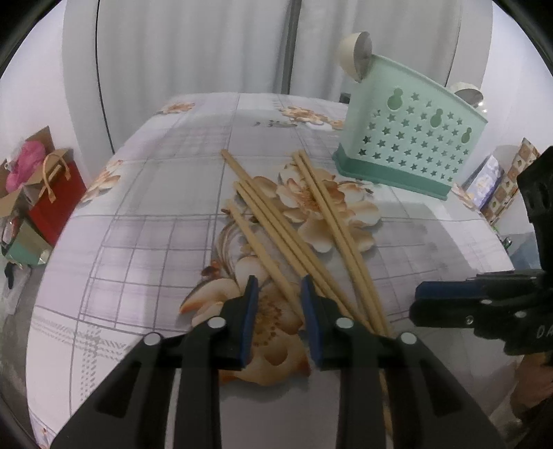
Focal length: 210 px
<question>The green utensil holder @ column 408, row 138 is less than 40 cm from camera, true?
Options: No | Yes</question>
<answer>Yes</answer>
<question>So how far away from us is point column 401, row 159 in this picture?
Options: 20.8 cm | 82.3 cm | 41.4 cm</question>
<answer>20.8 cm</answer>
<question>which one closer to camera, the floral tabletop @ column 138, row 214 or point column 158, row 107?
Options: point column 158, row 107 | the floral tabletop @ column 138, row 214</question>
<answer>the floral tabletop @ column 138, row 214</answer>
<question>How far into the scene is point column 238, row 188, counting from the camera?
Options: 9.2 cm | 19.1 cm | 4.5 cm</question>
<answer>19.1 cm</answer>
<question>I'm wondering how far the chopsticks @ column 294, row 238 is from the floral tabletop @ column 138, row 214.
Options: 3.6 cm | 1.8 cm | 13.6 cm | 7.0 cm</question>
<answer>13.6 cm</answer>
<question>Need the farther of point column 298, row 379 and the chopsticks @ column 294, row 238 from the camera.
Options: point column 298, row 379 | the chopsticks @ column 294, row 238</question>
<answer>the chopsticks @ column 294, row 238</answer>
